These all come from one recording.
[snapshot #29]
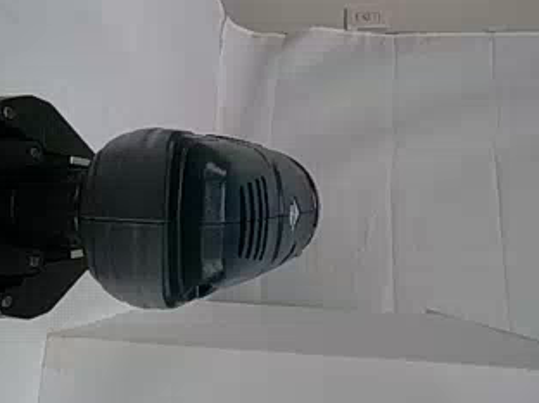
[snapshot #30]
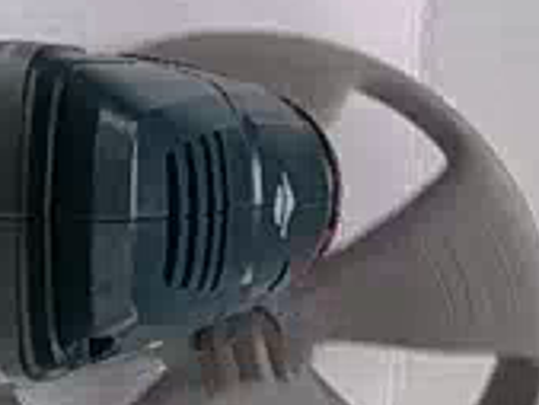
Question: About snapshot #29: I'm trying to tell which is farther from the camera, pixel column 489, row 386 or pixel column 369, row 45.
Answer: pixel column 369, row 45

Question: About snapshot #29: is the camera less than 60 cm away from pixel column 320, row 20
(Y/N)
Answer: N.

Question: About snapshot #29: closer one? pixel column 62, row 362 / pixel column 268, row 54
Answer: pixel column 62, row 362

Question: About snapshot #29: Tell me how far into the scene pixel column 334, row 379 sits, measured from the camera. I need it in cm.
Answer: 23.7

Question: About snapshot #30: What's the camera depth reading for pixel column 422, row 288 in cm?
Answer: 31.0

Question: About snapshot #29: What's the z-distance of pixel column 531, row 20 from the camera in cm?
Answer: 99.9

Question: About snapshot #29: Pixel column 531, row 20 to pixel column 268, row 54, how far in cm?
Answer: 68.3

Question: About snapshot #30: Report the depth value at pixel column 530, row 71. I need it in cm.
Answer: 101.2

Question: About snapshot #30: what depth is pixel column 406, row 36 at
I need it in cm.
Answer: 37.4

